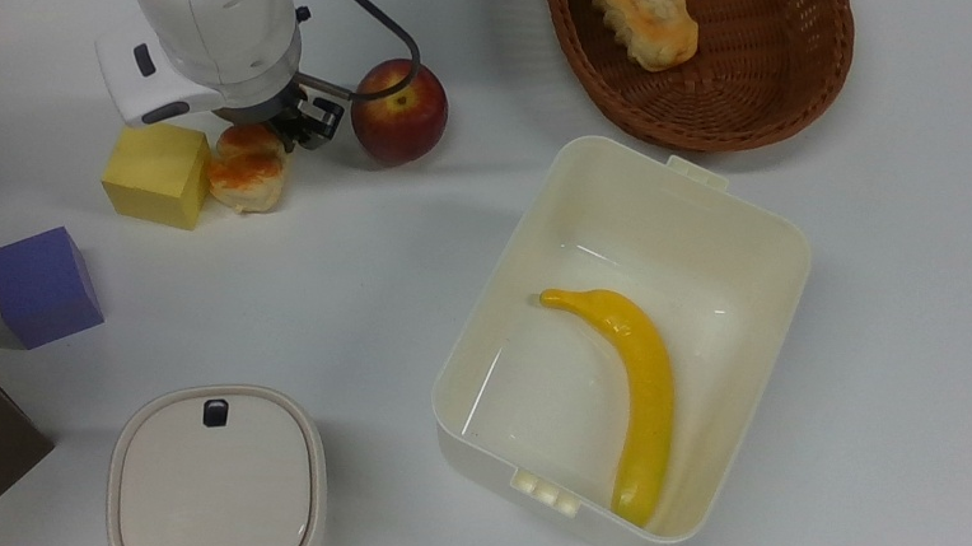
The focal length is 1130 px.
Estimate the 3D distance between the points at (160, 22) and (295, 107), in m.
0.204
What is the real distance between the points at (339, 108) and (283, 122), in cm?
5.4
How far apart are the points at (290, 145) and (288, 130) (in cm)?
4.5
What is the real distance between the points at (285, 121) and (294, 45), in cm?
14.7
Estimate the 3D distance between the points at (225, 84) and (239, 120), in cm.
9.1
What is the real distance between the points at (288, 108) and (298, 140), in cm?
9.9
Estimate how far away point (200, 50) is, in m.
0.646
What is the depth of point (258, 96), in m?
0.736
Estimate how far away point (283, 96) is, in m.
0.783
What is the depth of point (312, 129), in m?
0.844
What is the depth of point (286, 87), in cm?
78.2
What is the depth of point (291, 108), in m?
0.819
